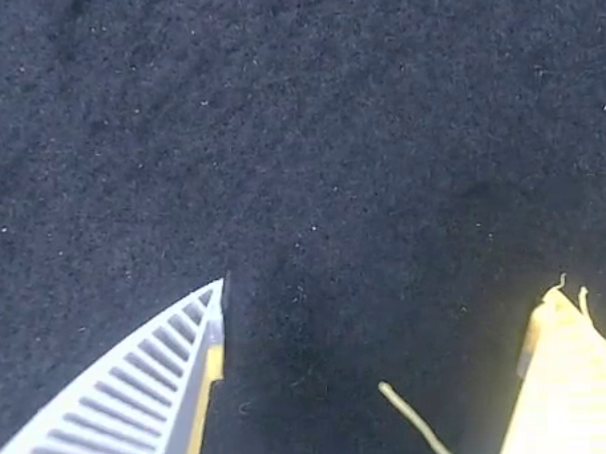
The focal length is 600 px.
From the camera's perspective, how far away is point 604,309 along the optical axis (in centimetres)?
18.3

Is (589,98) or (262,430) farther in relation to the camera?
(589,98)

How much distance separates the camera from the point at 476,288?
0.574 ft

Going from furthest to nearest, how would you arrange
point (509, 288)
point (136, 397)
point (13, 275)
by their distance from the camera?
point (509, 288), point (13, 275), point (136, 397)

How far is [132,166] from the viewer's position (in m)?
0.158

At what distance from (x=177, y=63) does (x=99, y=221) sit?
0.047 meters

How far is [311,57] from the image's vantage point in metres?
0.171

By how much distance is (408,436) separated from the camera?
0.167 m

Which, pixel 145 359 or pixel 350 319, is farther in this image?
pixel 350 319

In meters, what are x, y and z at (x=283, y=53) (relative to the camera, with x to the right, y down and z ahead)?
(-0.005, -0.049, 0.169)

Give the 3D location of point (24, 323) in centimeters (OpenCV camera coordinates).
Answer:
(-6.8, 2.4, 14.9)

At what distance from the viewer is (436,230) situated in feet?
0.571

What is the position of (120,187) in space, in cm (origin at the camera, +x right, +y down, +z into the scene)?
(-4.7, -1.0, 15.7)

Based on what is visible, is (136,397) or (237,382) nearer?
(136,397)

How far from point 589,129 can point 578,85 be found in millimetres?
14

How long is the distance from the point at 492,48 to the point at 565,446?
13.4 centimetres

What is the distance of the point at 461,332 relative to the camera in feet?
0.567

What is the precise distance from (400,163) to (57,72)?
9.6 cm

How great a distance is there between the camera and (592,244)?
18.4cm

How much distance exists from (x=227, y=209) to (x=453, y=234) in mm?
65

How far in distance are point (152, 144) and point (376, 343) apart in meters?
0.081

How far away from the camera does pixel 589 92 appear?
7.45 inches

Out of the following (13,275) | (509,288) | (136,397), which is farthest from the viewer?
(509,288)
